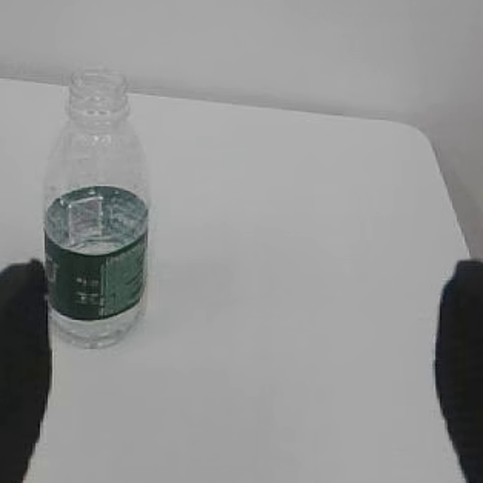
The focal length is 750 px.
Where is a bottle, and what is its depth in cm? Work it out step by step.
Location: (96, 189)
Edges: (45, 208), (148, 208)
Size in pixels = 148 − 45 = 103 px
Real size ≈ 5.8 cm
Depth = focal length × real size / size in pixels = 750 × 5.8 / 103 = 42.2 cm
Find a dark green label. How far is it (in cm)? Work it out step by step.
Location: (93, 283)
Edges: (46, 253), (146, 253)
Size in pixels = 146 − 46 = 100 px
Real size ≈ 5.7 cm
Depth = focal length × real size / size in pixels = 750 × 5.7 / 100 = 42.8 cm
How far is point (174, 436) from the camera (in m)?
0.422
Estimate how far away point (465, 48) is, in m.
0.662
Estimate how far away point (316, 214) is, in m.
0.595
